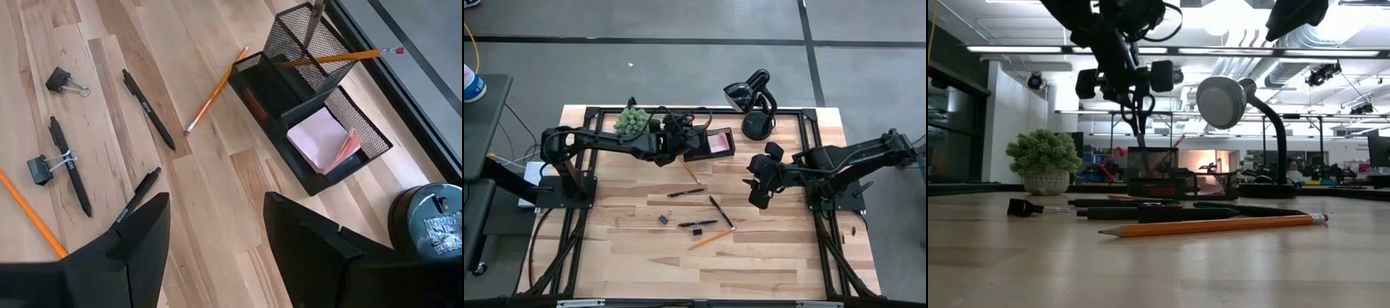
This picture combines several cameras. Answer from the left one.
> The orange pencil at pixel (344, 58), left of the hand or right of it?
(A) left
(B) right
B
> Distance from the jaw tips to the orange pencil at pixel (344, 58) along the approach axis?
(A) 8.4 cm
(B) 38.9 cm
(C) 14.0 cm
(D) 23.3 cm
D
